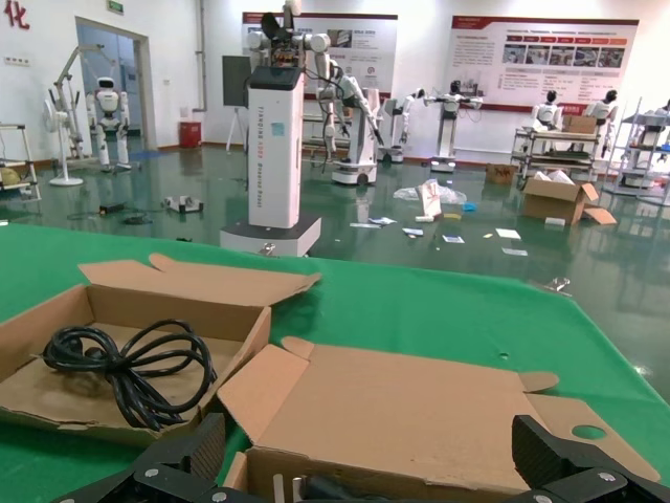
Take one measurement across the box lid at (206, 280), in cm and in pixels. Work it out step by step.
Physical size ≈ 31.2 cm
Edge pixels: (82, 265), (300, 292)
Apparent size = √((300 − 82)² + (292 − 265)²) = 220 px
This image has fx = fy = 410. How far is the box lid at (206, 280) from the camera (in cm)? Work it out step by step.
Depth = focal length × physical size ÷ apparent size = 410 × 31.2 ÷ 220 = 58.1 cm
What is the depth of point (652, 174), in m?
5.29
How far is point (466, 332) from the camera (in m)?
0.57
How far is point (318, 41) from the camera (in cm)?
255.6
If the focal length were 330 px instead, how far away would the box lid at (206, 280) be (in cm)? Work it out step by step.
Depth = focal length × physical size ÷ apparent size = 330 × 31.2 ÷ 220 = 46.8 cm
